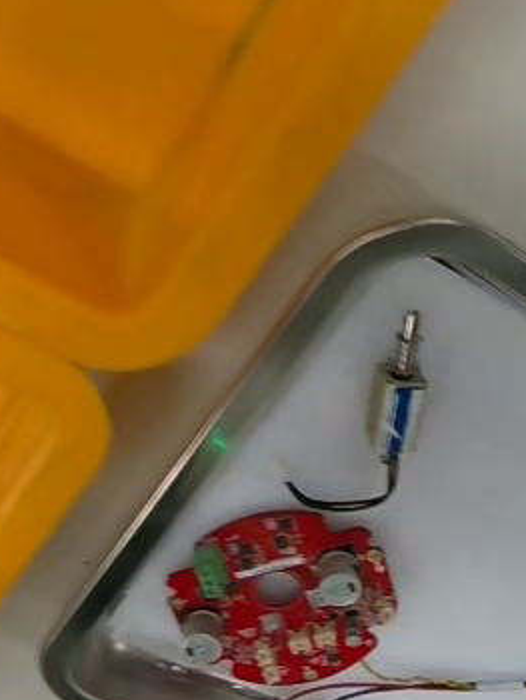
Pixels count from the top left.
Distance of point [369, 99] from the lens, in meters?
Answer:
0.162 meters
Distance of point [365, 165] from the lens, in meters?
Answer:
0.240 meters
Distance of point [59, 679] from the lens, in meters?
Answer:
0.315 meters
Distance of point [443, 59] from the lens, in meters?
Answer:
0.225 meters
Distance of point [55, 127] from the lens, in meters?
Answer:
0.228 meters
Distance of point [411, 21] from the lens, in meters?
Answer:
0.154 meters
